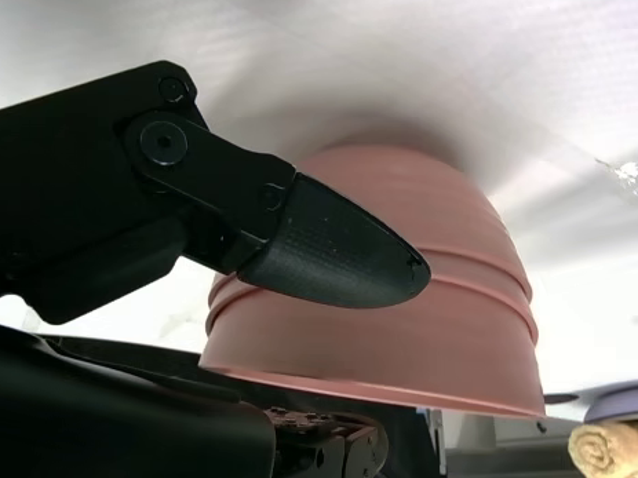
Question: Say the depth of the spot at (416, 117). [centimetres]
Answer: Its depth is about 20.8 centimetres.

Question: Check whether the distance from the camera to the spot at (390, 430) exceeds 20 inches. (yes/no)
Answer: yes

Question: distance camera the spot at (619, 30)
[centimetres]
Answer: Close to 17.2 centimetres.

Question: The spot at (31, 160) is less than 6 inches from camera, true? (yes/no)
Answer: yes

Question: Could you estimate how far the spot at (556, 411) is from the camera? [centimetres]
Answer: Roughly 66.1 centimetres from the viewpoint.

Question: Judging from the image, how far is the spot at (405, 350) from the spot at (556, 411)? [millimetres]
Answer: It's about 603 millimetres.

